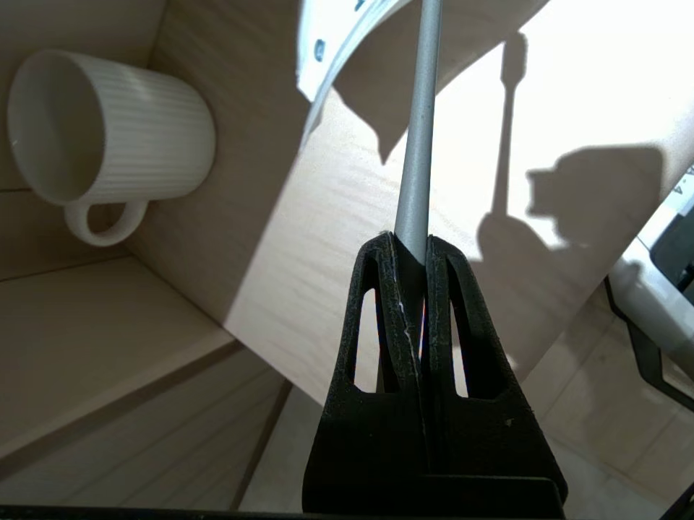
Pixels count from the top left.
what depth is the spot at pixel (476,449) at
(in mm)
75 mm
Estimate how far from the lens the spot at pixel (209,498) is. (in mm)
1271 mm
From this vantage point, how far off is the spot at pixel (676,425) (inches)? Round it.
35 in
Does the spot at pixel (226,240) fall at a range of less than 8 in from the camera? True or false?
false
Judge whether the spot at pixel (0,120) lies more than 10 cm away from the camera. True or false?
true
